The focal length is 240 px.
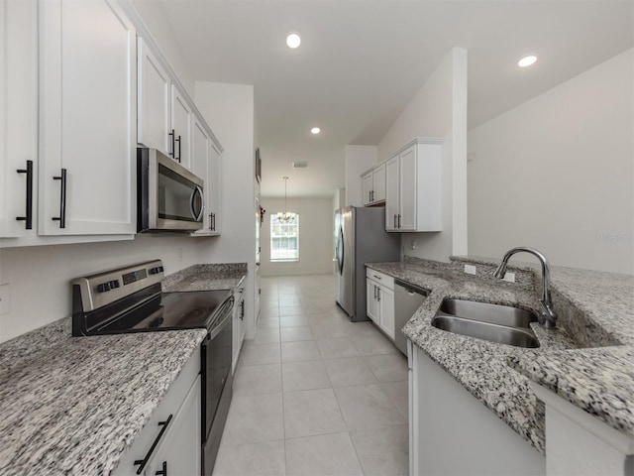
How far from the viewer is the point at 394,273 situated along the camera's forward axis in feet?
9.16

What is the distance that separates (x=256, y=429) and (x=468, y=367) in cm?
152

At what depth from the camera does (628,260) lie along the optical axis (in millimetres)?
2385

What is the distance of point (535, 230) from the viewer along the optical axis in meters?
3.25

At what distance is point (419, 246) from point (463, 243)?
665 mm

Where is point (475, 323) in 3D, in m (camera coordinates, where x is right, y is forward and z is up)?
(0.86, 1.32, -0.47)

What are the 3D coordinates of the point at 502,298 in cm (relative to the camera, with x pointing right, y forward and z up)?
(120, 156, -39)

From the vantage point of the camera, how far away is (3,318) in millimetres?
807

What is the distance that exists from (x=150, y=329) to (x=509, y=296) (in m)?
2.15

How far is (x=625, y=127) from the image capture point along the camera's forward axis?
94.6 inches

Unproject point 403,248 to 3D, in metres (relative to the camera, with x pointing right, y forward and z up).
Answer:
(1.32, 3.68, -0.16)

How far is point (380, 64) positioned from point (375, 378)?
10.5 feet

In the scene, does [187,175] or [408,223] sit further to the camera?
[408,223]

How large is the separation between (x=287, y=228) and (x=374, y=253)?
522 centimetres

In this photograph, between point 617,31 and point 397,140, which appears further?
point 397,140

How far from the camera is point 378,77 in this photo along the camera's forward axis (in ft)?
9.36

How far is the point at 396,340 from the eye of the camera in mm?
2645

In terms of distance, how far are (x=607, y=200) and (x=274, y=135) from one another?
4395 mm

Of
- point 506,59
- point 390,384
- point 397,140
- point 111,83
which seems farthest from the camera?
point 397,140

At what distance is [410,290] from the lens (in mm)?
2396

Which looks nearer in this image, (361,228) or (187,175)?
(187,175)

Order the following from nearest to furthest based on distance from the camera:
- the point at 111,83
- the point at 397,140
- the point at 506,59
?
the point at 111,83, the point at 506,59, the point at 397,140

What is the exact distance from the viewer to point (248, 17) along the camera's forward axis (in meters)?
2.04
